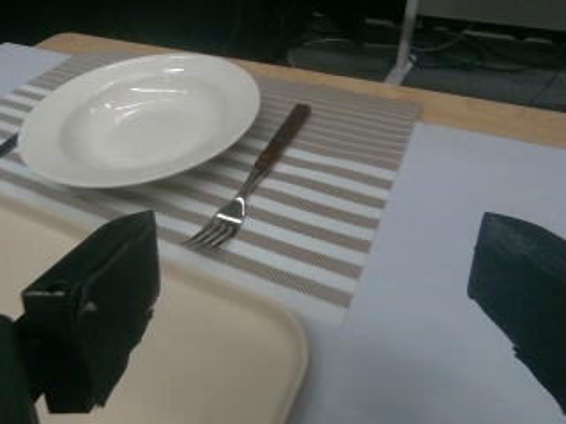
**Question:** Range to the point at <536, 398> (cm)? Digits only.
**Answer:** 20.0

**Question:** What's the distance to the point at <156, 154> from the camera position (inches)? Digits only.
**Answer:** 13.5

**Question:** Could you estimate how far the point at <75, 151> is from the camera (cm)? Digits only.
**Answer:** 33.5

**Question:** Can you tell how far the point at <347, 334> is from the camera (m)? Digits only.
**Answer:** 0.228

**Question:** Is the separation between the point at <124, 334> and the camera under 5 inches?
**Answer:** Yes

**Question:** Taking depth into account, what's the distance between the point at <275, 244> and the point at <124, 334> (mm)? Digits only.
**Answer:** 202

